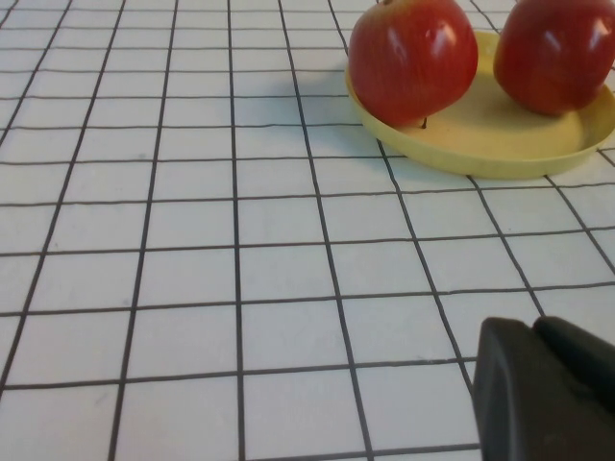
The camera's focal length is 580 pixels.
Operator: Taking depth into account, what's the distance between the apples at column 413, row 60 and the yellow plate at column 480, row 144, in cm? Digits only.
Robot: 7.7
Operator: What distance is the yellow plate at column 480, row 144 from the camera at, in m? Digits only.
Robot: 0.378
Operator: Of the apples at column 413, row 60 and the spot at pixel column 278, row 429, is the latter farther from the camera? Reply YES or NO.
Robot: NO
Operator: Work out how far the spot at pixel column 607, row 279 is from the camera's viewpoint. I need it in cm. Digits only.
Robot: 29.5
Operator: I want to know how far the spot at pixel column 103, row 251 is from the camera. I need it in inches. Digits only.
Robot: 11.7
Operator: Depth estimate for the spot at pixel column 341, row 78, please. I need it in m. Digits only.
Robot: 0.444
